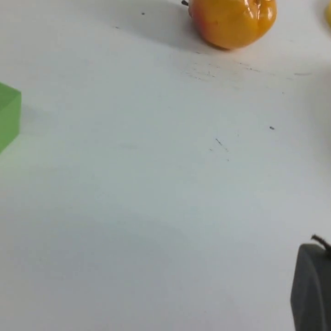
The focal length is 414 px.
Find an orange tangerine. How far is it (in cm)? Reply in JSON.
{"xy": [232, 20], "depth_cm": 37.8}
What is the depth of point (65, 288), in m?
0.208
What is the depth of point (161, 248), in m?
0.240
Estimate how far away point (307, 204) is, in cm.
30.3
